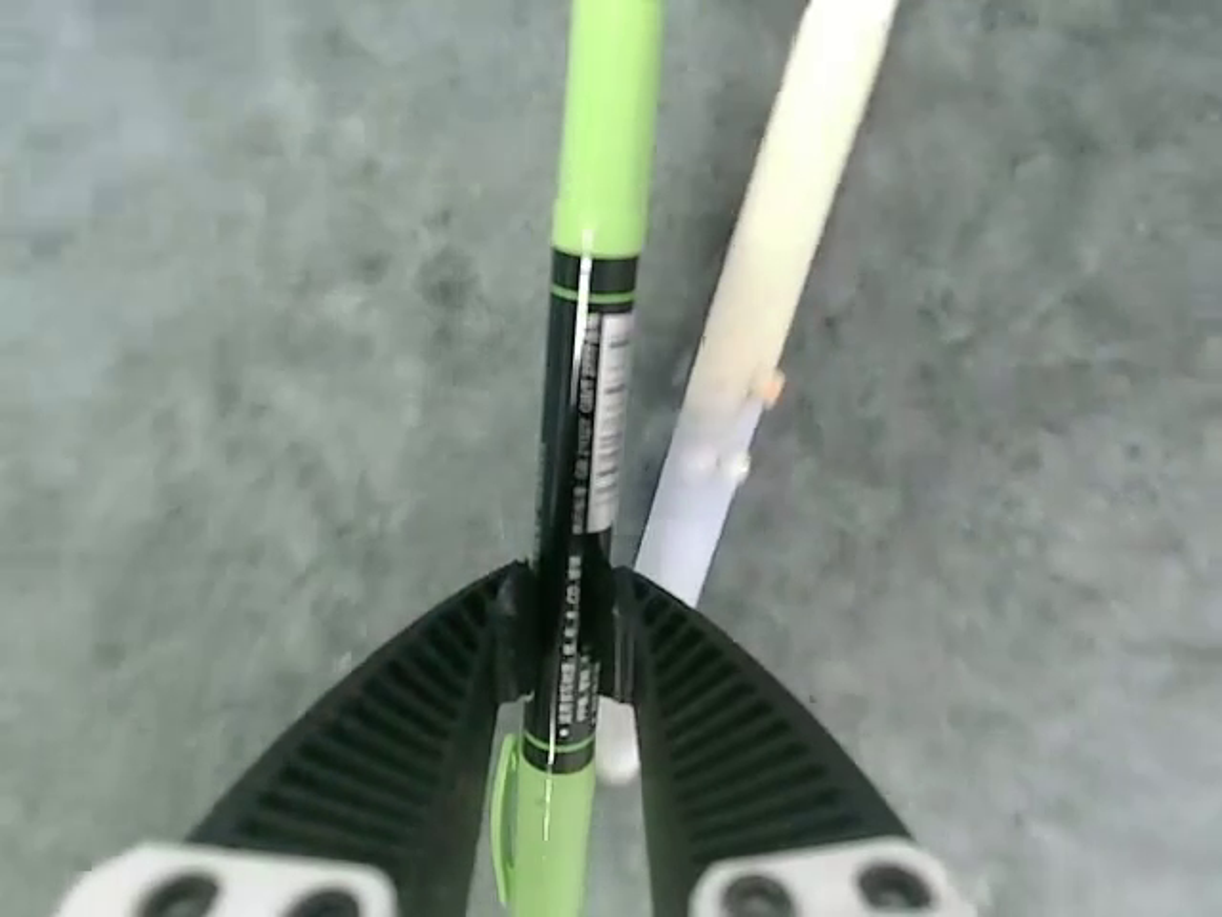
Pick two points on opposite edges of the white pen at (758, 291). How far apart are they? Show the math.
Physical span ~ 1.2 cm
Edge pixels: (719, 279), (794, 303)
Apparent span = sqrt((794 - 719)**2 + (303 - 279)**2) = 79 px
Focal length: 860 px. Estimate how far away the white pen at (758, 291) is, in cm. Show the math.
Depth = focal length * physical span / apparent span = 860 * 1.2 / 79 = 13.1 cm
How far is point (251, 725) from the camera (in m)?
0.16
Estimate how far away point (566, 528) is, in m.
0.12
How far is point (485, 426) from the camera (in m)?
0.15
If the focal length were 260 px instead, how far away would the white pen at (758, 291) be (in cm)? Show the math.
Depth = focal length * physical span / apparent span = 260 * 1.2 / 79 = 3.9 cm
